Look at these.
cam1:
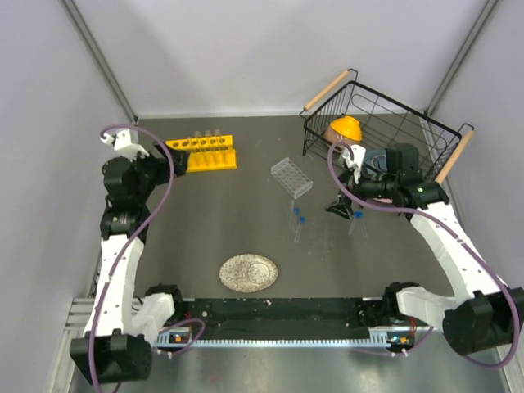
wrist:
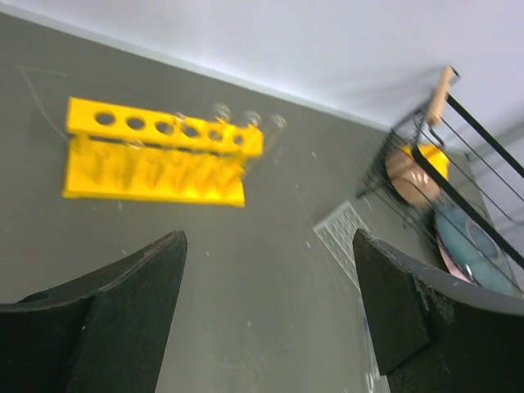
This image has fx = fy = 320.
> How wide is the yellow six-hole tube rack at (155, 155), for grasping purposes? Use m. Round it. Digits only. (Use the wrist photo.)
0.12
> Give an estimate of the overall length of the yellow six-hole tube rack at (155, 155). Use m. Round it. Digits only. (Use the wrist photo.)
0.22
